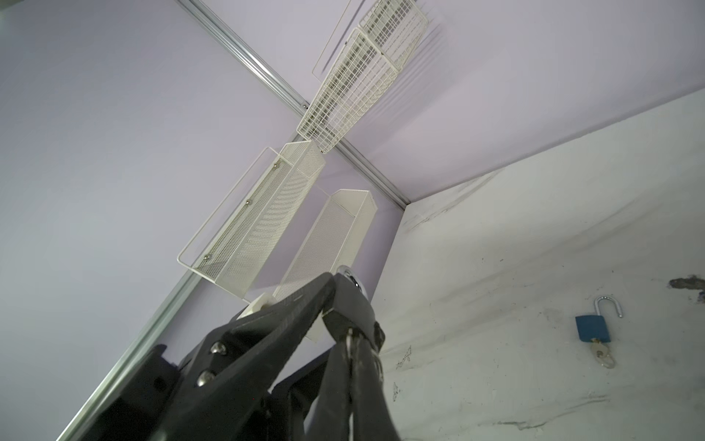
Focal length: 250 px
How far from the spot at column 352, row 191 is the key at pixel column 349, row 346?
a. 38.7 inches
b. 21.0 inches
b.
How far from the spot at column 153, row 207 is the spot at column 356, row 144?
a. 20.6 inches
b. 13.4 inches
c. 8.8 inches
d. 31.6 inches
a.
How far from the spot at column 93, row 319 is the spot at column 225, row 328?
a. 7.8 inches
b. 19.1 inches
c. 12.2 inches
b.
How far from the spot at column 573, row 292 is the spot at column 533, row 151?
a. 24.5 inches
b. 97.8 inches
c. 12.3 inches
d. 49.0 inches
c.
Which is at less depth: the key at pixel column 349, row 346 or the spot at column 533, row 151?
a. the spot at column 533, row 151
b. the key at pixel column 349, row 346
b.
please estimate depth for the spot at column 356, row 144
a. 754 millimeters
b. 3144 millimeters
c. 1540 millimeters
a.
